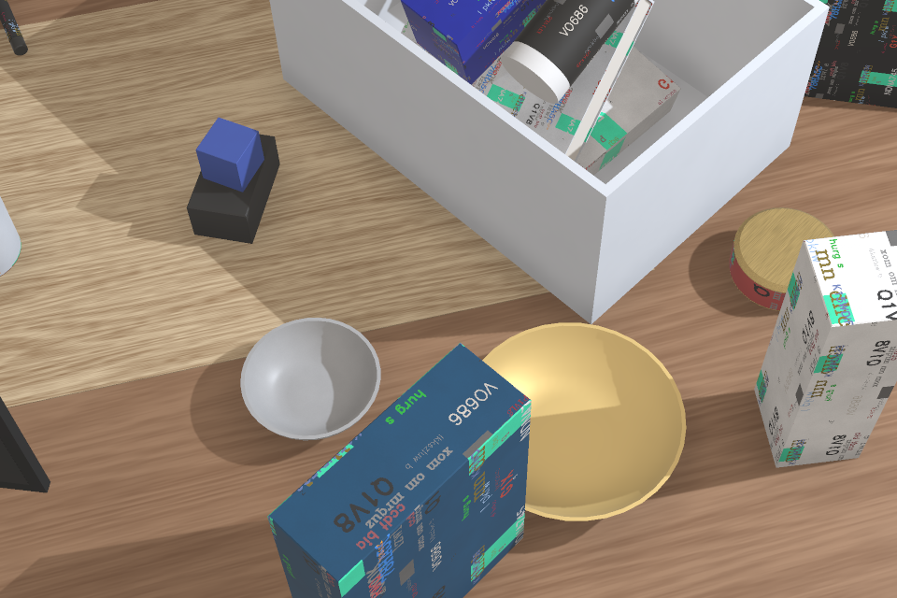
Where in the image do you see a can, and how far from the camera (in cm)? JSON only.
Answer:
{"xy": [771, 252], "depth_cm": 113.1}

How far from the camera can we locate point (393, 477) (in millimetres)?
835

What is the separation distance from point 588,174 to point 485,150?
110 mm

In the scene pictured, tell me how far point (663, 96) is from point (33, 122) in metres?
0.565

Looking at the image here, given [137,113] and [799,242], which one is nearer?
[799,242]

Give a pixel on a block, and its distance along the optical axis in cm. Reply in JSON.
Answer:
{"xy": [230, 154], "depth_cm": 114.1}

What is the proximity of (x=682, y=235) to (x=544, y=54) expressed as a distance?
0.206 meters

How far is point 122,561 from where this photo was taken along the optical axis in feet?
3.393

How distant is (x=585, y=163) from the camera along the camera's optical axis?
3.864 ft

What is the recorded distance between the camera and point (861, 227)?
1.186 meters

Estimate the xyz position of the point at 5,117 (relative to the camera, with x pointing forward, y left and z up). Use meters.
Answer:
(1.271, 0.402, 0.165)

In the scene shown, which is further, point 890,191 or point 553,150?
point 890,191

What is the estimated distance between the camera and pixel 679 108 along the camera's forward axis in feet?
4.120

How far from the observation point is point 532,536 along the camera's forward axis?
1.038 m

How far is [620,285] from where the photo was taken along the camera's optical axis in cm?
113.2

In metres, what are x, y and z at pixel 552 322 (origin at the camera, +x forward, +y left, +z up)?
(1.140, -0.085, -0.019)

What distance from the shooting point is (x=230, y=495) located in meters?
1.061

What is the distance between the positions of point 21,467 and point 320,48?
47.3 centimetres

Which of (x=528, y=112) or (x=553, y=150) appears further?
(x=528, y=112)
